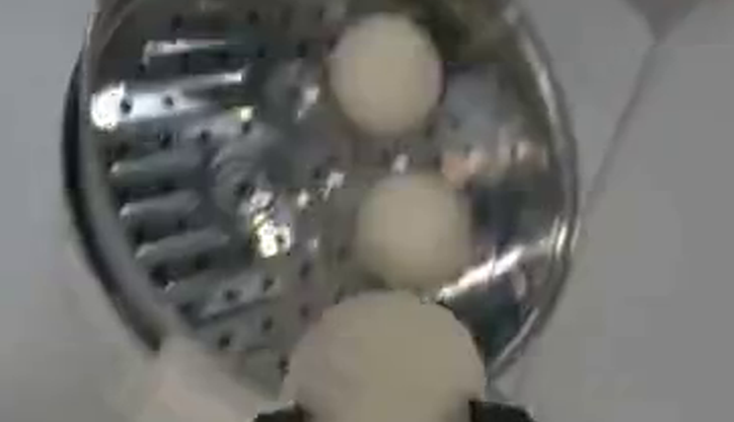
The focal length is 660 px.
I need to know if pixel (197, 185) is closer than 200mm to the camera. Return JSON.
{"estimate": false}
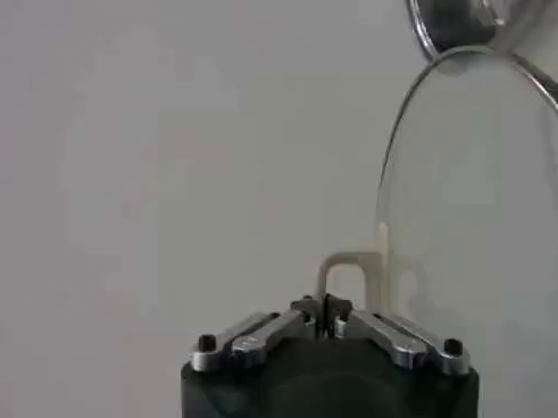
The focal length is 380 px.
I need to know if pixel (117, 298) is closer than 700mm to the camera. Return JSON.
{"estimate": true}
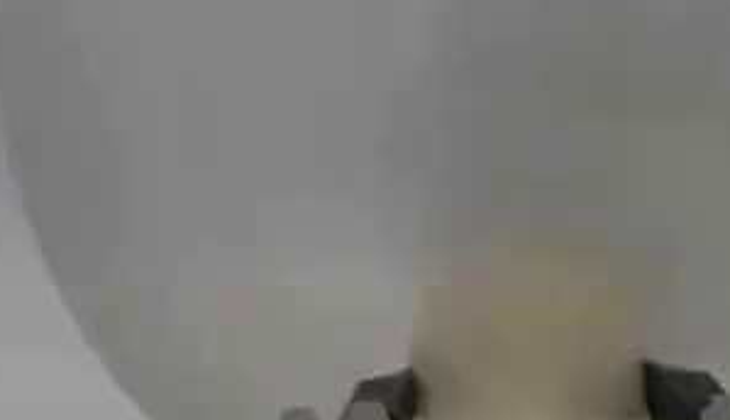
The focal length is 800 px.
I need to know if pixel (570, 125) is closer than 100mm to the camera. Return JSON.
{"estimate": false}
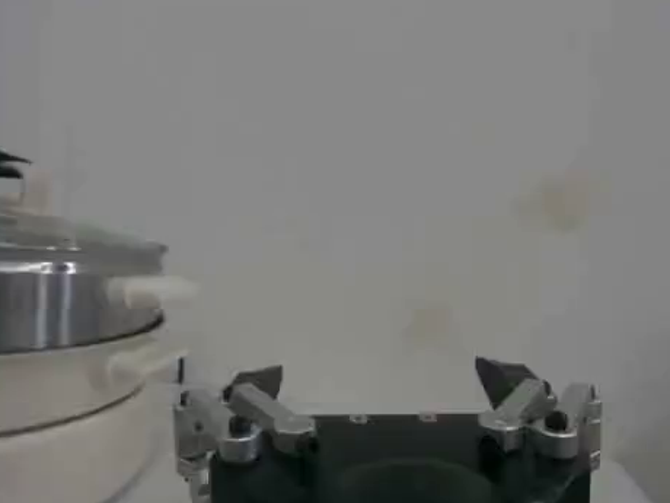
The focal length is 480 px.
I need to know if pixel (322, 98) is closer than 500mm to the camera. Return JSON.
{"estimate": false}
